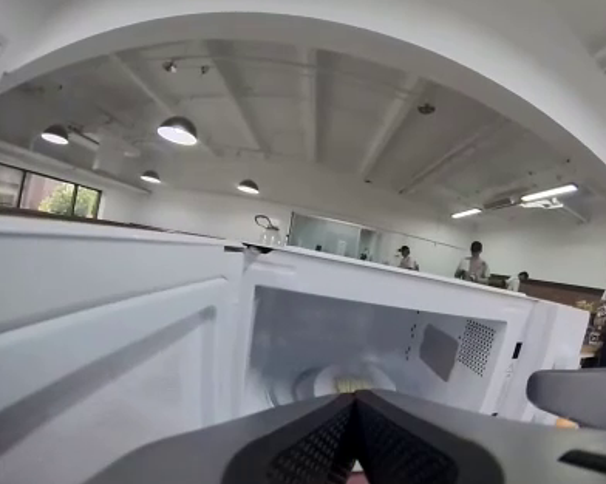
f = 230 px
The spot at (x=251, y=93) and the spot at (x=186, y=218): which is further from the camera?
I think the spot at (x=186, y=218).
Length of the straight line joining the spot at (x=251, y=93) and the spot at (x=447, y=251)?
Best guess: 4.50 m.
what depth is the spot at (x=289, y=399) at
Estimated at 0.27 m.
